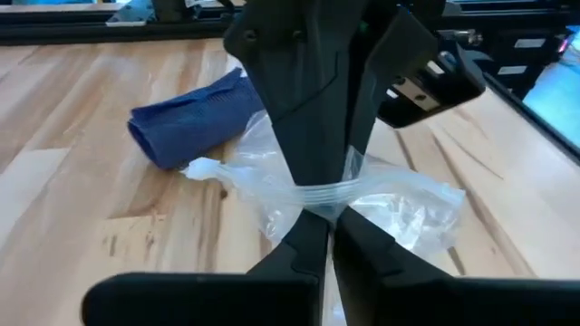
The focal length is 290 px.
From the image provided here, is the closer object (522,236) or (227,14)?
(522,236)

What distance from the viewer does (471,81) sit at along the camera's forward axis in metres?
0.151

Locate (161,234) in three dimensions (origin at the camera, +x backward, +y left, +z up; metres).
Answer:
(-0.186, 0.083, -0.043)

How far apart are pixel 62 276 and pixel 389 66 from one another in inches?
8.04

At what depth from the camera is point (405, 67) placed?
0.399 ft

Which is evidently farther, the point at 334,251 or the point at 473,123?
the point at 473,123

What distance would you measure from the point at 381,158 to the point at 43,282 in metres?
0.236

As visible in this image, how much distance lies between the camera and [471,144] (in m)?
0.248

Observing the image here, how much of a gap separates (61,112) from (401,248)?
335 mm

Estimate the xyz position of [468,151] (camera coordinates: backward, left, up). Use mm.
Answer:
(-242, -146, 12)

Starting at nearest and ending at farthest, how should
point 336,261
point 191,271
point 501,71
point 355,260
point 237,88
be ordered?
point 355,260 < point 336,261 < point 191,271 < point 237,88 < point 501,71

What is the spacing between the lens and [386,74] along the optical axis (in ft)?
0.381

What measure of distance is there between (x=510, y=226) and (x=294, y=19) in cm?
18.9

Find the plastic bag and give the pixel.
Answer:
(381, 204)

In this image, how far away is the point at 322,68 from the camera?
0.098 meters

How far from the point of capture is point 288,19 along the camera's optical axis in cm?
10.8

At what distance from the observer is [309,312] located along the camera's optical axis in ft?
0.119

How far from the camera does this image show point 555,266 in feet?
0.560

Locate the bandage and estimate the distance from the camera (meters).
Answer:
[195, 121], 0.216 meters
